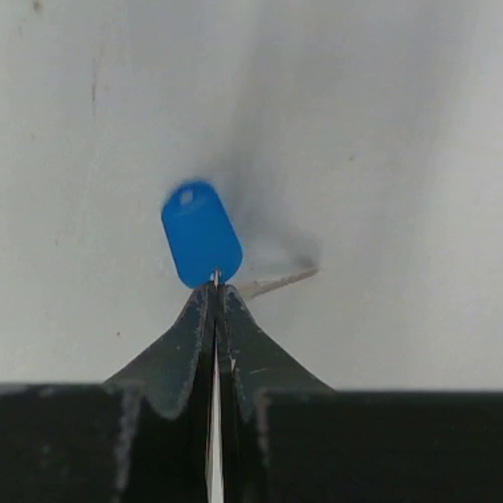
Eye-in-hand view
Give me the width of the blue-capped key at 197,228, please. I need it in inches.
About 0.9 inches

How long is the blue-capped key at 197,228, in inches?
About 1.4 inches

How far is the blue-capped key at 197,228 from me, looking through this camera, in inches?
About 7.5 inches

